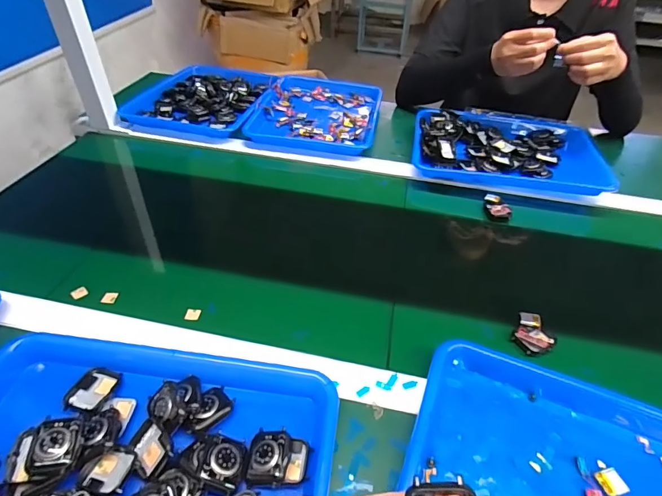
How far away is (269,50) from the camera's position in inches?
71.09

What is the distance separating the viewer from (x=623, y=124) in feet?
2.775

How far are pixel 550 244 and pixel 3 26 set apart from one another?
1.969 metres

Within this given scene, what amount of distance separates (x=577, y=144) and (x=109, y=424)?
0.855 m

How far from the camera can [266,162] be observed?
0.757 meters

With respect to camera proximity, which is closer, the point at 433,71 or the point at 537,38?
the point at 537,38

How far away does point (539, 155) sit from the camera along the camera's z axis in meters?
0.740

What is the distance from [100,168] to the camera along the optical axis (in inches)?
32.15

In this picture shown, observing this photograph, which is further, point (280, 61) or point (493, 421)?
point (280, 61)

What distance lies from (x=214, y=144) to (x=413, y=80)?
1.501 ft

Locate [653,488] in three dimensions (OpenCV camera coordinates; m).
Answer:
(0.279, 0.208, 0.354)

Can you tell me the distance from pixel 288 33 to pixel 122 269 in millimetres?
1328

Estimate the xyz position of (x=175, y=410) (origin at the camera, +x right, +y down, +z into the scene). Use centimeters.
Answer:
(-13.8, 14.3, 36.1)

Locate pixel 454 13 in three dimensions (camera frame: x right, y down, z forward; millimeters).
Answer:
(266, -505, 879)

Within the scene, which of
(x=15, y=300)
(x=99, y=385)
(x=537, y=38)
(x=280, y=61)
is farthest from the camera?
(x=280, y=61)

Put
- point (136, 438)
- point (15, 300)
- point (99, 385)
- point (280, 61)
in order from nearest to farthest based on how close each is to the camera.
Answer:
point (136, 438) → point (99, 385) → point (15, 300) → point (280, 61)

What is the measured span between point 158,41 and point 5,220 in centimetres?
138.6

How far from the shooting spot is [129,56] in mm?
1650

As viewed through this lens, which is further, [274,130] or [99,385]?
[274,130]

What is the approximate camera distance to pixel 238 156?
0.764 metres

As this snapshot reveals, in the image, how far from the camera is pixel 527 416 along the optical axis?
1.295ft

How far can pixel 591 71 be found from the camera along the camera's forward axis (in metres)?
0.664

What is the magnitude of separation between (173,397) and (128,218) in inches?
25.35
